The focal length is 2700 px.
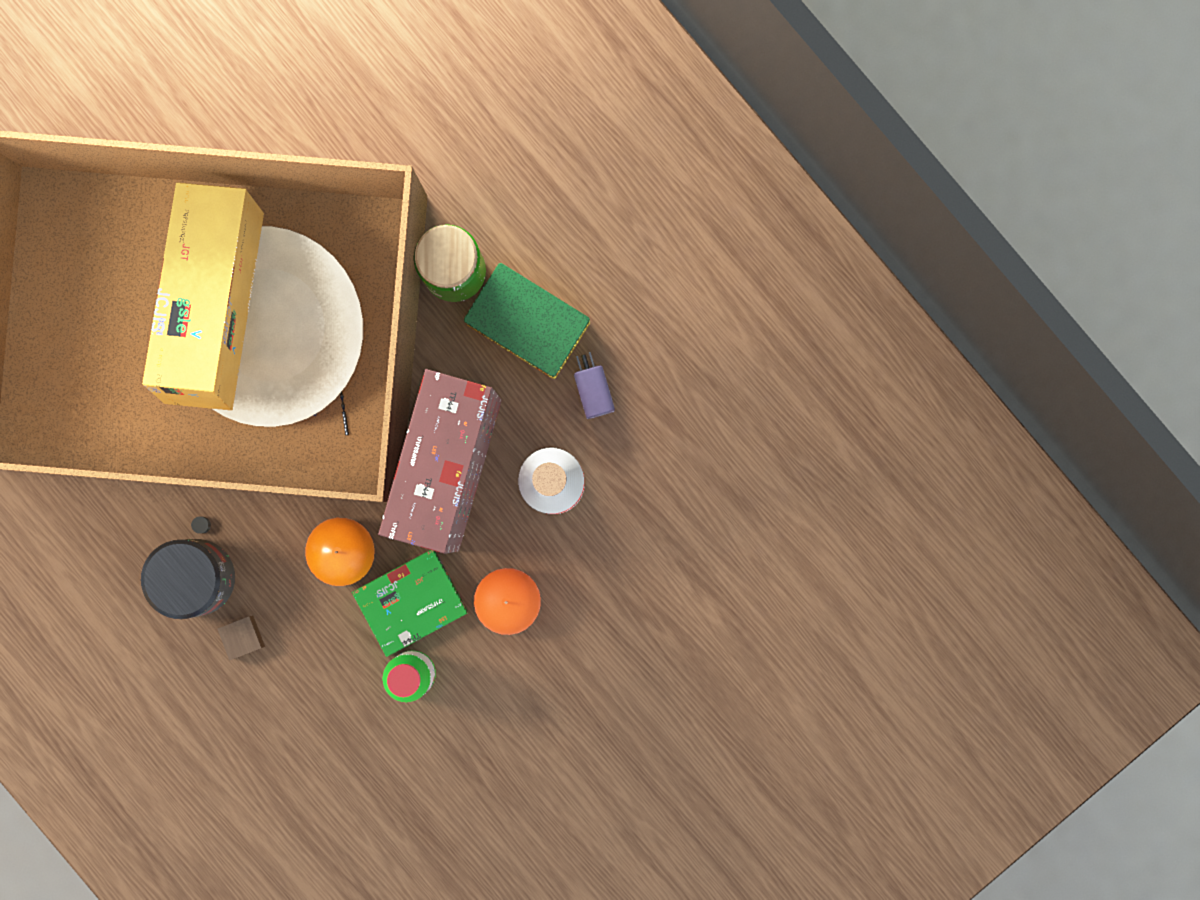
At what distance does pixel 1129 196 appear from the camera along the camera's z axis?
10.616ft

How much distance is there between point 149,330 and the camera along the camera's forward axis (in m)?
2.613

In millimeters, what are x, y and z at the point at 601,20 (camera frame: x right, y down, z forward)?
(1, -418, 2624)

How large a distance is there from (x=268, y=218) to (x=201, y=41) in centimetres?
18.5

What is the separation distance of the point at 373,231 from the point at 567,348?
22.4cm

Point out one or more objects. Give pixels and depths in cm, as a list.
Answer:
- box [441, 463]: 237.6 cm

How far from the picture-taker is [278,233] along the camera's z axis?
255.4cm

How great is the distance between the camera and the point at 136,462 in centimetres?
260.9

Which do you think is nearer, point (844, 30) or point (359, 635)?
point (359, 635)

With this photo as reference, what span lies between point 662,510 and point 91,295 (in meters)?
0.591

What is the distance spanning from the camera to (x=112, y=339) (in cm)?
261.3

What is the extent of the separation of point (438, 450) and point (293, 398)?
25.9 cm

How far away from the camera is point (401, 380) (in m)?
2.491

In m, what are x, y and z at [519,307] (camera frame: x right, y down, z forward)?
(-0.077, -0.136, 2.581)

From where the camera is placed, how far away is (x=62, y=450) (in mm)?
2610

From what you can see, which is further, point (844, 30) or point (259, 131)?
point (844, 30)

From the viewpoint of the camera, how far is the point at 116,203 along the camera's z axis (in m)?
2.617
